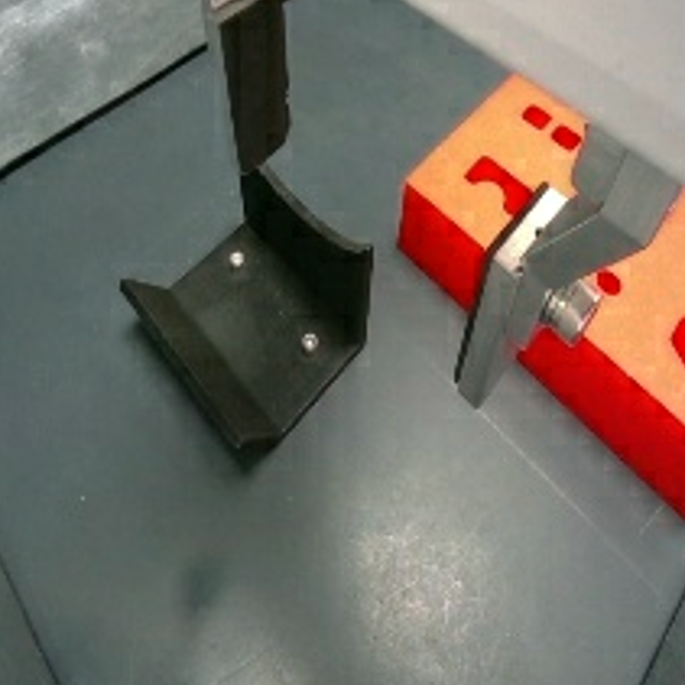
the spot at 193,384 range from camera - 28.8 cm
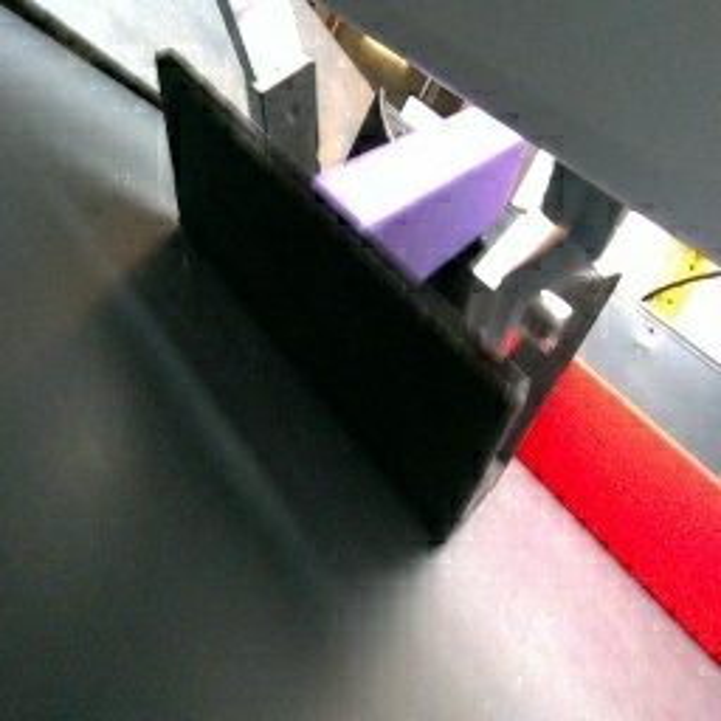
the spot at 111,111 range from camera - 21.7 cm
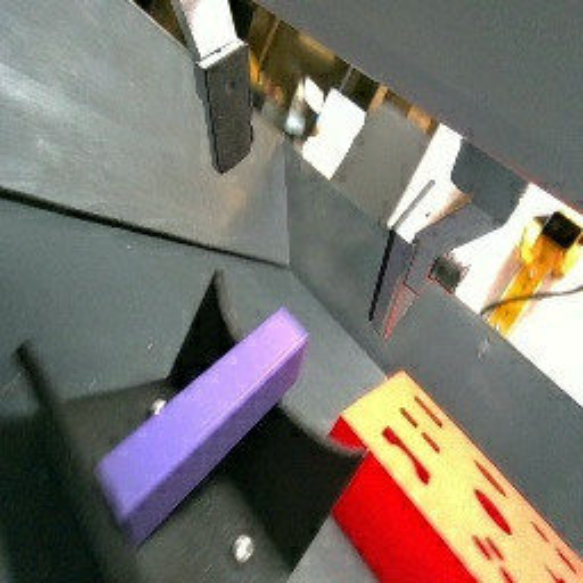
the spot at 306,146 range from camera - 73.9 cm
